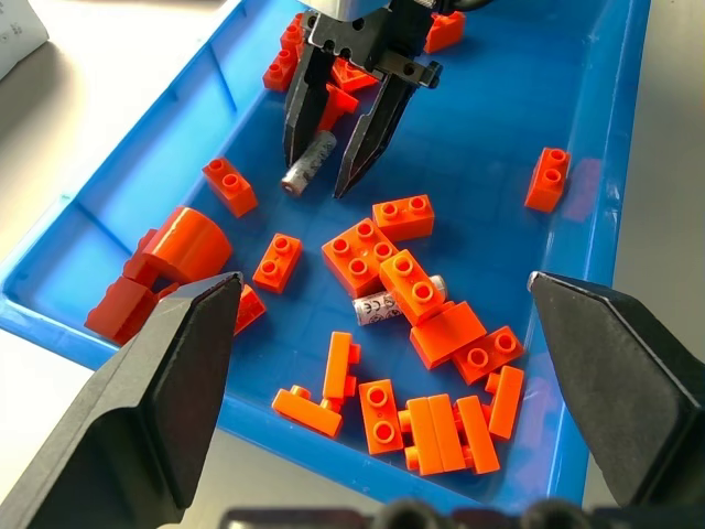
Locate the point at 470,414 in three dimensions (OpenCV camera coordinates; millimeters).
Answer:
(47, 60, 174)

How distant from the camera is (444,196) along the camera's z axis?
0.795ft

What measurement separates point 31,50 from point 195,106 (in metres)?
0.181

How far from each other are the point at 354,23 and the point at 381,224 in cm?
9.8

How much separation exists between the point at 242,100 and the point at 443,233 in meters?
0.148

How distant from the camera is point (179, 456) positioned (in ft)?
0.217

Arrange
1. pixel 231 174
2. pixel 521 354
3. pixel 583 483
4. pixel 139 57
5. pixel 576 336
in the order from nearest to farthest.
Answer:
pixel 576 336
pixel 583 483
pixel 521 354
pixel 231 174
pixel 139 57

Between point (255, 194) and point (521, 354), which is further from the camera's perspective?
point (255, 194)

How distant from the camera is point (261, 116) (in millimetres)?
274

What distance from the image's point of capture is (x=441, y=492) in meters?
0.129

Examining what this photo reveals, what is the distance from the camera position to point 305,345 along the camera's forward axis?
0.205 meters

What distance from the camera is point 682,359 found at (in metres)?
0.061

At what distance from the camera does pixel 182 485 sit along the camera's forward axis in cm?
6.7

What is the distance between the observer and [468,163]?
25.2 cm

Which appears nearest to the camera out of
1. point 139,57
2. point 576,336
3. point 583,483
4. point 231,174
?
point 576,336

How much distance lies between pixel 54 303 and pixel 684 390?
20.8cm

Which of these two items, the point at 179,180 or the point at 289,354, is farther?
the point at 179,180

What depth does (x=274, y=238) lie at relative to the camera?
22.2 centimetres

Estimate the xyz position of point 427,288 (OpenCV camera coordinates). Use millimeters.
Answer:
(31, 9, 182)

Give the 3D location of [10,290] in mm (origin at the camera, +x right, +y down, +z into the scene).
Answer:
(-131, 10, 164)

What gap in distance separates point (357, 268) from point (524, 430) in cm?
9.7

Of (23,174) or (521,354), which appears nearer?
(521,354)
